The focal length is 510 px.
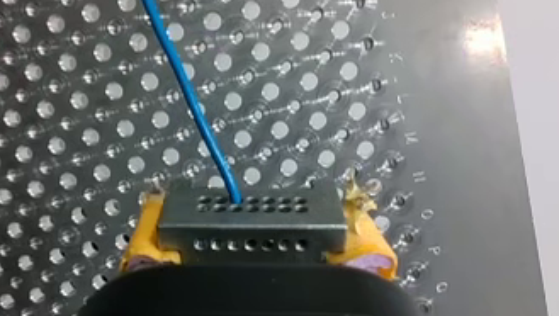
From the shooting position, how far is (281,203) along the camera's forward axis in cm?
12.5

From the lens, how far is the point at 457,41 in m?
0.25

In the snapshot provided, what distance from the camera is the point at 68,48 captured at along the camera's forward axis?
0.27 metres

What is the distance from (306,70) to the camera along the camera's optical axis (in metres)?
0.26

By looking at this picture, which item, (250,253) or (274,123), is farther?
(274,123)

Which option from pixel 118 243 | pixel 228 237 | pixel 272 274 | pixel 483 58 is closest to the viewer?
pixel 272 274

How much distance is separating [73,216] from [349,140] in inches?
6.20

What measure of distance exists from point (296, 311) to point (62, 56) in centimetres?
23.4

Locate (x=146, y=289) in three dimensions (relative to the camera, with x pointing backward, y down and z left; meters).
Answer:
(-0.082, 0.022, 0.022)

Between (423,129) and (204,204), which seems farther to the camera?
(423,129)

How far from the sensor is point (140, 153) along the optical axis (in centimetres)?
27.1

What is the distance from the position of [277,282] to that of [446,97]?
19.7 centimetres

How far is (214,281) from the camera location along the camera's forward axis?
0.09 metres

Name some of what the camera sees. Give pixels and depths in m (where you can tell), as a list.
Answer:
- connector (248, 228): 0.116 m
- blue cable (184, 82)
- table (19, 143): 0.275 m

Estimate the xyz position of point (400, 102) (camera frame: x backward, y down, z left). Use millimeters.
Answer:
(-259, -27, -60)

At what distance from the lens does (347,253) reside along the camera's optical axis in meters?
0.12

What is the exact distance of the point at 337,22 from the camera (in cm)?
25.5

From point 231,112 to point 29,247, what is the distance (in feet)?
0.46
